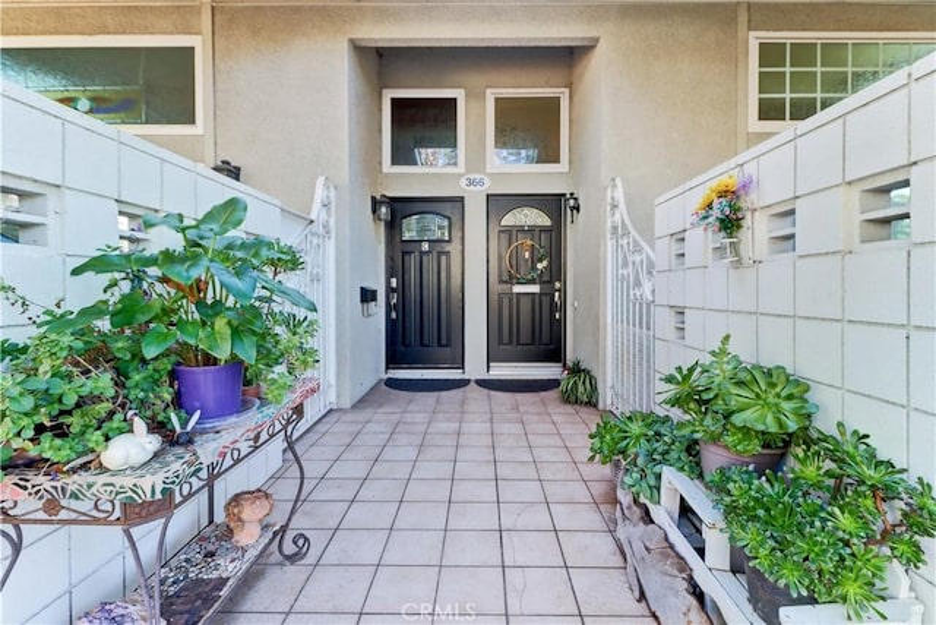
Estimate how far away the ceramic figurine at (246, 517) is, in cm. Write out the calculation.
Edge pixels: (246, 490), (246, 547)
True span: about 19.6 cm
Span in pixels = 547 - 490 = 57 px
Focal length: about 460 px
Depth = focal length * true span / span in pixels = 460 * 19.6 / 57 = 158.2 cm
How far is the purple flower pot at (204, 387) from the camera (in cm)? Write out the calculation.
Edge pixels: (176, 390), (242, 390)
True span: about 16.8 cm
Span in pixels = 242 - 176 = 66 px
Depth = focal length * true span / span in pixels = 460 * 16.8 / 66 = 117.1 cm
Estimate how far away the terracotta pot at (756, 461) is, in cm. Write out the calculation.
Edge pixels: (699, 451), (783, 458)
True span: about 25.3 cm
Span in pixels = sqrt((783 - 699)^2 + (458 - 451)^2) = 84 px
Depth = focal length * true span / span in pixels = 460 * 25.3 / 84 = 138.5 cm
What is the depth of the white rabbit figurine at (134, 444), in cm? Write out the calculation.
Edge pixels: (141, 417), (105, 468)
True span: about 13.0 cm
Span in pixels = sqrt((141 - 105)^2 + (468 - 417)^2) = 62 px
Depth = focal length * true span / span in pixels = 460 * 13.0 / 62 = 96.5 cm
